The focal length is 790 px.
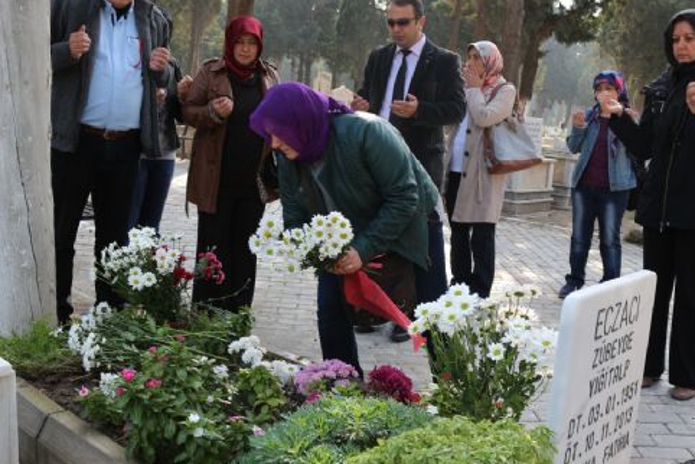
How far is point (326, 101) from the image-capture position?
333cm

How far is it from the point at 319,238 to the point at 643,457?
1.93 m

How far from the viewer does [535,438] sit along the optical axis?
195 cm

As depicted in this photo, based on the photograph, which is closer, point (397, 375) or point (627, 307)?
point (627, 307)

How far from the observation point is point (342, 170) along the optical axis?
3344 mm

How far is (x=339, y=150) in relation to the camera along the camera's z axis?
3321 mm

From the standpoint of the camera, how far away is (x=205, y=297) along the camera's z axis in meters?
4.60

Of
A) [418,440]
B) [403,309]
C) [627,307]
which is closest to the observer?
[418,440]

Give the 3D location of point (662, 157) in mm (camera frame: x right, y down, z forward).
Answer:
(1664, -392, 4142)

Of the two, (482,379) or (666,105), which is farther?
(666,105)

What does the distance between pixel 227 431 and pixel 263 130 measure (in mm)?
1250

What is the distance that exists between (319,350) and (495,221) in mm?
1544

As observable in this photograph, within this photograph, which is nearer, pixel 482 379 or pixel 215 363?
pixel 482 379

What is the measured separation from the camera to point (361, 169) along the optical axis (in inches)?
131

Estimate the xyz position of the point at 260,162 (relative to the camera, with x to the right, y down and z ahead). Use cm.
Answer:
(-50, -40, 457)

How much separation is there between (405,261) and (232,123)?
1.63m

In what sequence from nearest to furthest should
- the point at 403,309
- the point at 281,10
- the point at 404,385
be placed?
the point at 404,385 < the point at 403,309 < the point at 281,10

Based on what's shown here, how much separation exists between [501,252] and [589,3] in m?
17.7

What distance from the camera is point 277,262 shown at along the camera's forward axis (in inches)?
279

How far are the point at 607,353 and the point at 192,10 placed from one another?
40.9 m

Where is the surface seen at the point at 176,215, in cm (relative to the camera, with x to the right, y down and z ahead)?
(-224, -22, 1038)

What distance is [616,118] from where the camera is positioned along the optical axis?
14.3 feet

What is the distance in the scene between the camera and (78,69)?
4172mm
